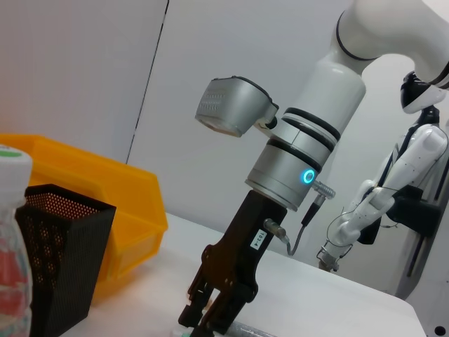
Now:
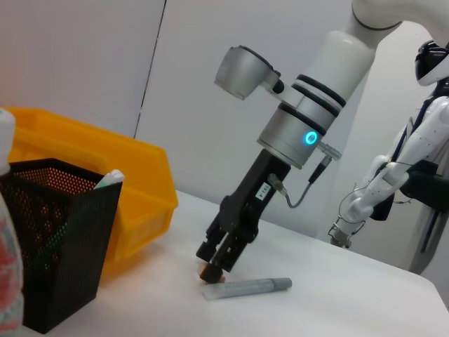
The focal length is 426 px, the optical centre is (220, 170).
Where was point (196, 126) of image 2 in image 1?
[187, 151]
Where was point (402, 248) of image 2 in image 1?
[389, 272]
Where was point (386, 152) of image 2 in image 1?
[373, 176]
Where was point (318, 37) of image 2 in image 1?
[304, 70]
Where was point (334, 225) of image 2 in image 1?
[322, 248]
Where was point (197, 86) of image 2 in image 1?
[189, 113]
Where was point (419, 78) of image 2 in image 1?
[404, 106]
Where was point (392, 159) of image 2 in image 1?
[378, 184]
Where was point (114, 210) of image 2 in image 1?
[108, 233]
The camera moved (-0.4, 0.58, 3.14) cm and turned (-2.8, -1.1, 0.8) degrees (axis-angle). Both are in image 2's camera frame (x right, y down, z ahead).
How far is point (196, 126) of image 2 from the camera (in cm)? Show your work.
Same point in image 1: (187, 151)
Lens distortion: small
With the camera's turn undone = (187, 151) rotated by (2.8, 1.1, -0.8) degrees = (195, 131)
Disparity in y = 131 - 126 = 5 px, too small to triangulate
Depth by eye ≈ 83.0 cm
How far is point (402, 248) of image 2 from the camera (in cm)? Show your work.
Same point in image 1: (389, 272)
Lens distortion: small
With the camera's turn undone = (389, 272) rotated by (2.8, 1.1, -0.8) degrees = (398, 249)
Disparity in x = 398 - 402 = -4 px, too small to triangulate
Depth by eye ≈ 214.4 cm
